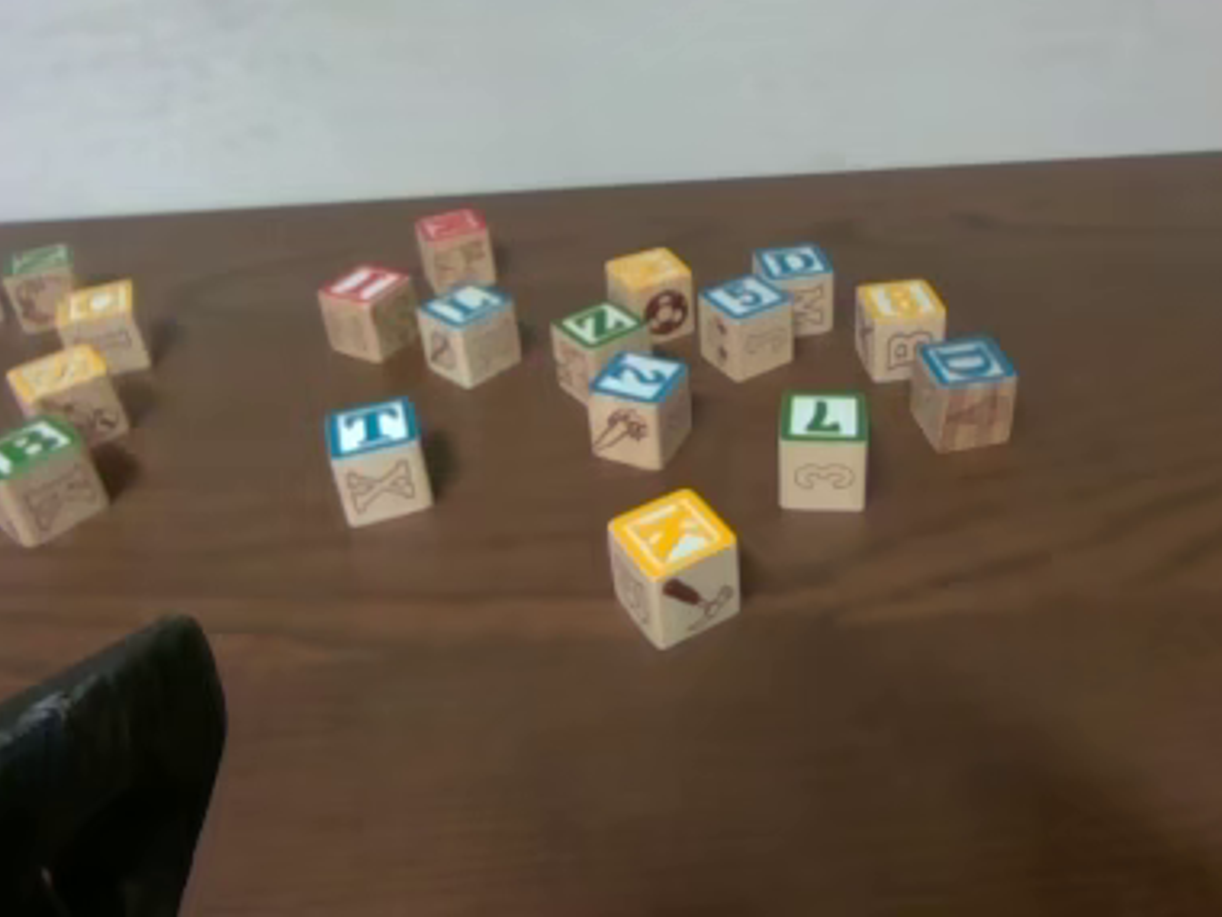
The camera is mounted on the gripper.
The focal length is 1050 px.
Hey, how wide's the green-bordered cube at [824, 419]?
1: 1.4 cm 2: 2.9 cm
2
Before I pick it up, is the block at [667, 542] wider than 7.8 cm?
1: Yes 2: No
2
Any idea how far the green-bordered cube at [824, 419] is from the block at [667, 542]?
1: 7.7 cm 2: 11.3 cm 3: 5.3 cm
1
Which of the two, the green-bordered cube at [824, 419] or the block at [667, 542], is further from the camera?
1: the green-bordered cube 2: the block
1
